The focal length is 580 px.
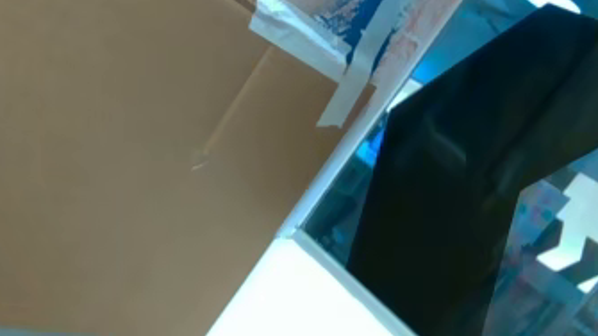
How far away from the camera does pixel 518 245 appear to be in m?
0.71

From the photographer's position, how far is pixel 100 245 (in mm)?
629

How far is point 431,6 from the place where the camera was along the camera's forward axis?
801mm

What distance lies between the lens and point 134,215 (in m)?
0.64

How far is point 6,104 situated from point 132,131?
137 millimetres

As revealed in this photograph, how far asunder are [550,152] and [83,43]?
54.1 centimetres

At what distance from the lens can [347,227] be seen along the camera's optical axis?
32.56 inches

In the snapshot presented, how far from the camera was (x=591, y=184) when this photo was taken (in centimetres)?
69.6

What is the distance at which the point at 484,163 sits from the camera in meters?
0.76

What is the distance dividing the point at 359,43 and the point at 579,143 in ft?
0.89

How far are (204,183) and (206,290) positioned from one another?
0.629 ft

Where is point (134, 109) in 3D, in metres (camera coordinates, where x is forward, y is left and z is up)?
(0.565, 0.165, 0.058)

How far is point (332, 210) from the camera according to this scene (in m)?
0.85

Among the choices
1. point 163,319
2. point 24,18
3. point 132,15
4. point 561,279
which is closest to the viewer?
point 24,18

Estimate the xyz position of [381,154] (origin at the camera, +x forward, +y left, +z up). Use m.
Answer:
(0.838, -0.109, 0.019)

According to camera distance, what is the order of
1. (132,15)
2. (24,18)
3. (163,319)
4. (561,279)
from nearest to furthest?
1. (24,18)
2. (132,15)
3. (561,279)
4. (163,319)

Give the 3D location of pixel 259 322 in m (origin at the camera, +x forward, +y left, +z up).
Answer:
(0.848, 0.060, -0.225)

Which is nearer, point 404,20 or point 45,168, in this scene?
point 45,168

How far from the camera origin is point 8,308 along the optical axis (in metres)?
0.59

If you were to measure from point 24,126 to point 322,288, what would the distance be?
47.4cm

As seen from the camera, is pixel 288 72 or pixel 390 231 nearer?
pixel 288 72

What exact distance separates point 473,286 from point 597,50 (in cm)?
30.7
